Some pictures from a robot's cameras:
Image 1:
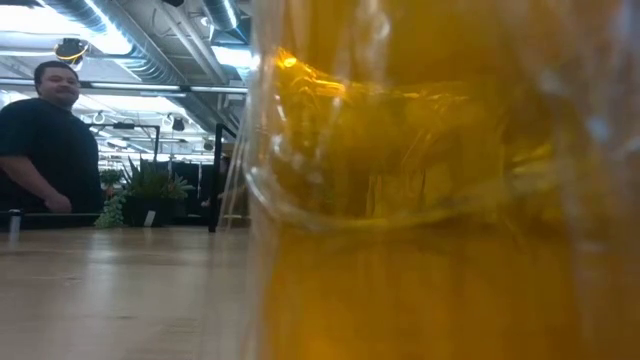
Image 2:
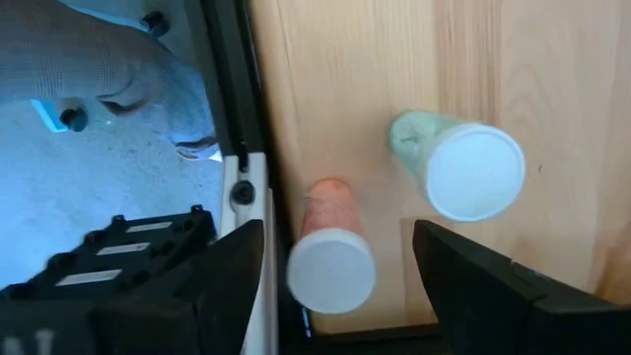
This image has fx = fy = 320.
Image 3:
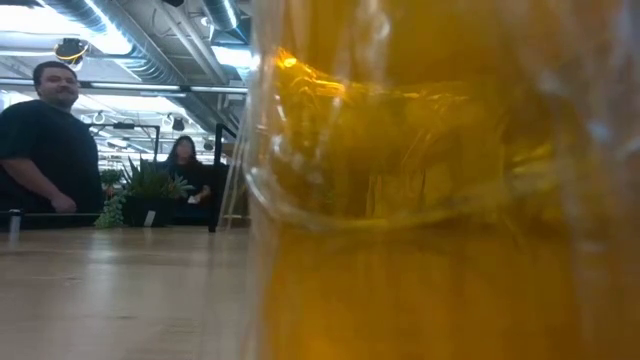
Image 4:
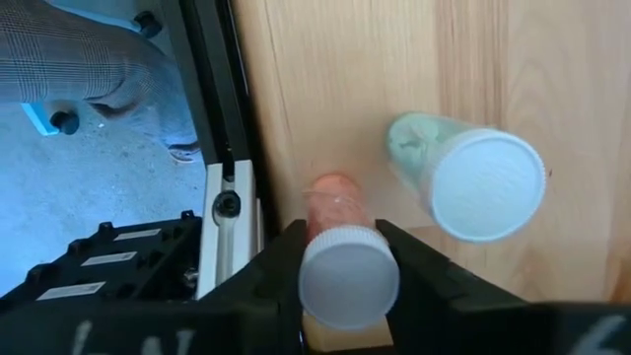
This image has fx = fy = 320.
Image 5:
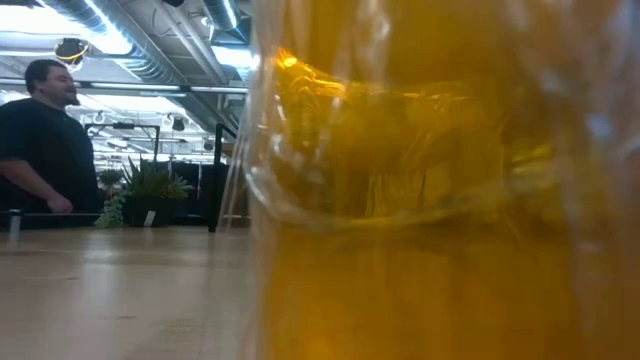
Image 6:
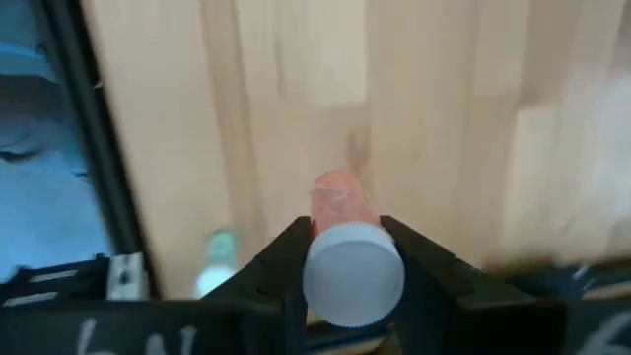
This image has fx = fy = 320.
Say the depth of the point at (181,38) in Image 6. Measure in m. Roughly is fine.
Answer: 0.22
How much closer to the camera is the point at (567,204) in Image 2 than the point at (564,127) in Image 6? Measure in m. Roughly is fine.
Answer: 0.15
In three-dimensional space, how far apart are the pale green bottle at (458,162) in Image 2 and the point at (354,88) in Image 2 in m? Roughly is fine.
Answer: 0.07
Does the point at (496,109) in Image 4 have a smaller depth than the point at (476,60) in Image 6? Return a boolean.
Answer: true
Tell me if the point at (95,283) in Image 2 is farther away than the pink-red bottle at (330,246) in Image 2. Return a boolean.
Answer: true
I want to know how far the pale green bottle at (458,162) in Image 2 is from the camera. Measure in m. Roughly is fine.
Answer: 0.08
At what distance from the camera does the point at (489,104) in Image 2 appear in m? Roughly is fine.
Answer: 0.14
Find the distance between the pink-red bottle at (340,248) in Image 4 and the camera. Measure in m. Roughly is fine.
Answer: 0.08
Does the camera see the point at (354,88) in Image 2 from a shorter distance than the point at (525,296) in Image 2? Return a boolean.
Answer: false
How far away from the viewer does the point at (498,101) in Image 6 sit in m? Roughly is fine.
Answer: 0.28
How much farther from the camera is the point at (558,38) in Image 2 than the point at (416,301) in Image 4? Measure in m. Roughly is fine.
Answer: 0.05
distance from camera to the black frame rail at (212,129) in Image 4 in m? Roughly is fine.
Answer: 0.13
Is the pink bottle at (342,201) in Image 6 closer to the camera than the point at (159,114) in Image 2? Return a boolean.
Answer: true
